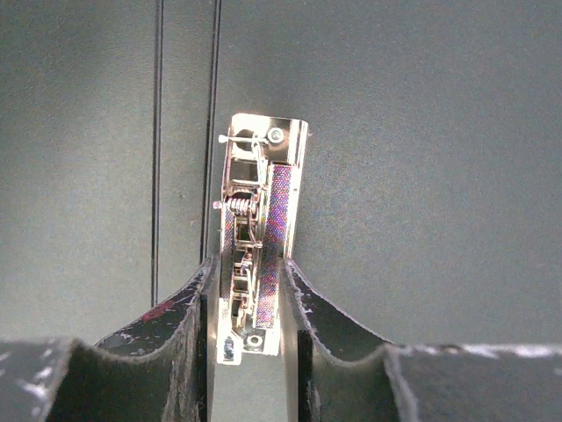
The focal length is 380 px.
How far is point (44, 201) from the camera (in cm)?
15.1
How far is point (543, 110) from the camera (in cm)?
14.0
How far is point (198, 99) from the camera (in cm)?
14.0
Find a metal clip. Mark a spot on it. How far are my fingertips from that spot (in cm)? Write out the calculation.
Where the fingertips would meet: pixel (250, 266), depth ~ 14.9 cm
Metal clip: pixel (266, 140), depth ~ 14.0 cm
Forward = object depth - fingertip depth = 14.0 - 14.9 = -0.9 cm
Right of the fingertips ~ 0.6 cm
Down from the fingertips ~ -4.7 cm
Total distance = sqrt(forward**2 + right**2 + down**2) = sqrt((-0.9)**2 + 0.6**2 + (-4.7)**2) = 4.8 cm
